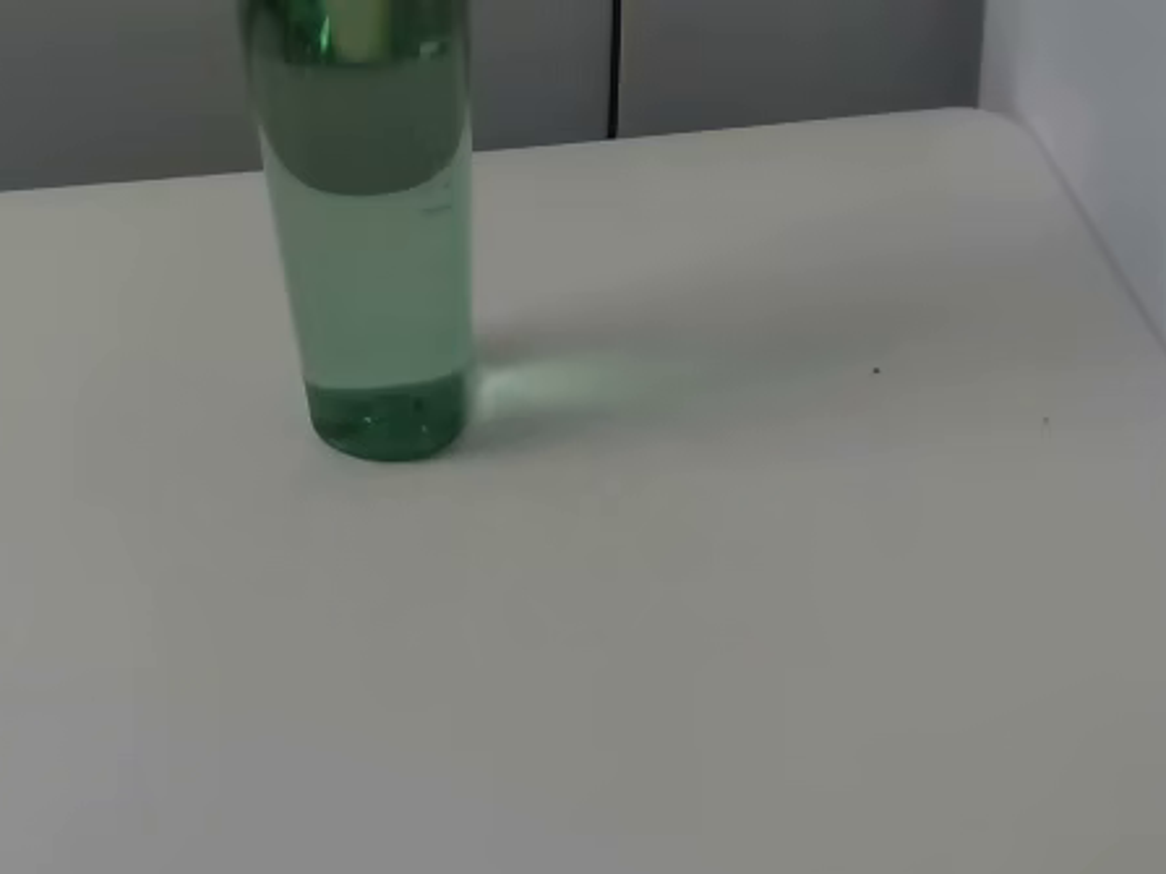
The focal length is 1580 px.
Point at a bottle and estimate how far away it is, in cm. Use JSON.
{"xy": [356, 79], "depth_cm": 40.4}
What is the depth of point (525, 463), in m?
0.499
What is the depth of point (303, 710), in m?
0.434
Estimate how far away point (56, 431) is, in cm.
51.6
